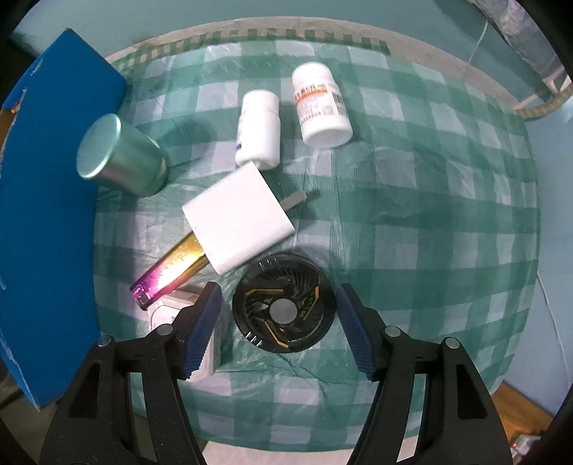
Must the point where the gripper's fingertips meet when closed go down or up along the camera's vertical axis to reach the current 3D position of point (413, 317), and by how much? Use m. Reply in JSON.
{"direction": "down", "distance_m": 0.027}

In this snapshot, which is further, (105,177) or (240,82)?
(240,82)

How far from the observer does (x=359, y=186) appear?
139 millimetres

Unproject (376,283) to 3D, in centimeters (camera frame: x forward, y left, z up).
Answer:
(13.6, -6.7, -3.5)

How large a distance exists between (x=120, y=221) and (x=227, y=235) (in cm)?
10.8

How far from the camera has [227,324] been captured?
14.2cm

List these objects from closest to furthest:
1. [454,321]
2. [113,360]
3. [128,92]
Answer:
[113,360]
[454,321]
[128,92]

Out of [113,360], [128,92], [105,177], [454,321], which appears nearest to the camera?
[113,360]

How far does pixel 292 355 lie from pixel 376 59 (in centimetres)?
25.4

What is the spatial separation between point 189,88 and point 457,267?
267 millimetres

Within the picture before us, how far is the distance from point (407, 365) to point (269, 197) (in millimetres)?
100

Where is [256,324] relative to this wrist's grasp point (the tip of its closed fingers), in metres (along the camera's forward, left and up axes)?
(-0.019, 0.012, -0.013)

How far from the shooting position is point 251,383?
139mm

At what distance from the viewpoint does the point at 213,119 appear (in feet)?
0.483

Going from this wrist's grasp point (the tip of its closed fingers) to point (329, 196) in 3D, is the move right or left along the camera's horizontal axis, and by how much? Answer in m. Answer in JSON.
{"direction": "right", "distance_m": 0.033}

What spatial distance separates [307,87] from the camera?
115mm

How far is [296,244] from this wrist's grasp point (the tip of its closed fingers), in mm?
32

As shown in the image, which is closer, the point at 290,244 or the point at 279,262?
the point at 279,262

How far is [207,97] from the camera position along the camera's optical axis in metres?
0.148

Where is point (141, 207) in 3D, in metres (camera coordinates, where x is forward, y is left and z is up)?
(0.149, 0.106, 0.019)

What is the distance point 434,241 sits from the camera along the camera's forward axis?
133mm

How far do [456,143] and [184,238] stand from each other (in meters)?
0.232

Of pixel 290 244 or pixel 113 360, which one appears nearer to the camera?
pixel 113 360

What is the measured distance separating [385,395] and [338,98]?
0.146 meters

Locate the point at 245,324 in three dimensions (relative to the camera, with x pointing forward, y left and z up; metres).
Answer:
(0.110, 0.017, -0.050)

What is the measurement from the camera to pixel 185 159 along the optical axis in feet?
0.484

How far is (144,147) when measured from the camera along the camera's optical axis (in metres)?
0.114
